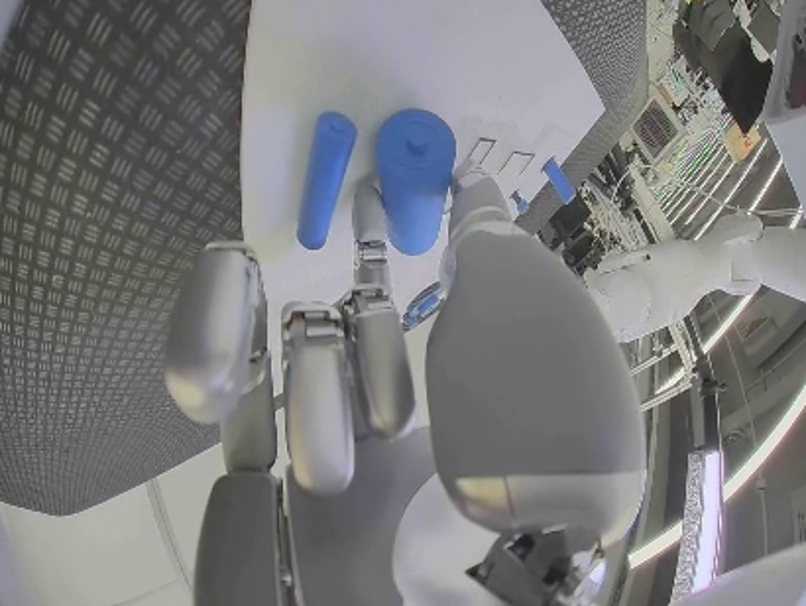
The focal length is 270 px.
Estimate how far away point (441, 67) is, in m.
0.099
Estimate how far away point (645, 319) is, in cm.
29.6
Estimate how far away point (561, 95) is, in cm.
17.8
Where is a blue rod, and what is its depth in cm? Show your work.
Pixel: (325, 181)
Edge pixels: (312, 249), (339, 112)
Apparent size = sqrt((339 - 312)**2 + (249 - 112)**2) = 140 px
Physical size ~ 5.2 cm
Distance from the camera = focal length * physical size / apparent size = 270 * 5.2 / 140 = 10.0 cm
